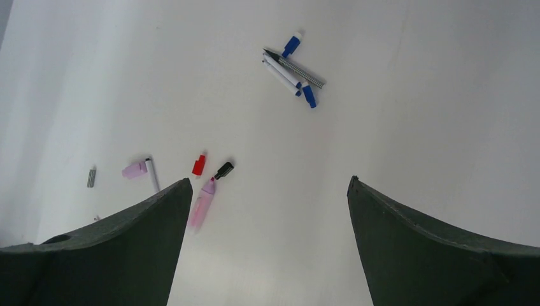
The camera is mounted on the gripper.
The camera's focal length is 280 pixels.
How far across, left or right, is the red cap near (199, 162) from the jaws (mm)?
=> 118 to the left
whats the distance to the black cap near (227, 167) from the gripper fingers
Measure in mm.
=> 299
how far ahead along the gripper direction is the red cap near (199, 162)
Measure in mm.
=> 194
